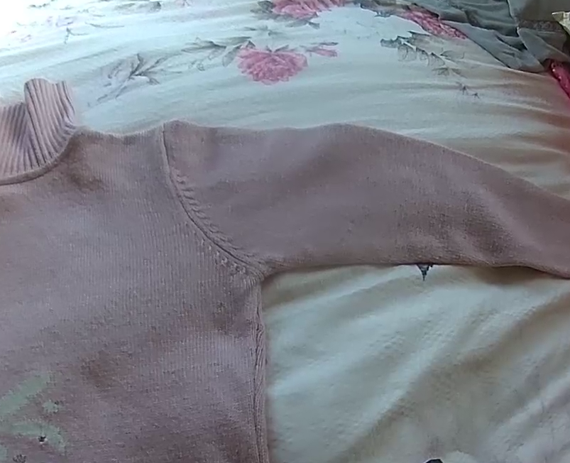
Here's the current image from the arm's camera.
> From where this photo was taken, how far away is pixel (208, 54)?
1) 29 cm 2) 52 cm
2) 52 cm
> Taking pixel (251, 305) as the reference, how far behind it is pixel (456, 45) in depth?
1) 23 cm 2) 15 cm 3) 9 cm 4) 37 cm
1) 23 cm
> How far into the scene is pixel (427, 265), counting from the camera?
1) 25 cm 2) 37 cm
2) 37 cm
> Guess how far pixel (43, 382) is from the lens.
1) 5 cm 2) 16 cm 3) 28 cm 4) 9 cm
3) 28 cm
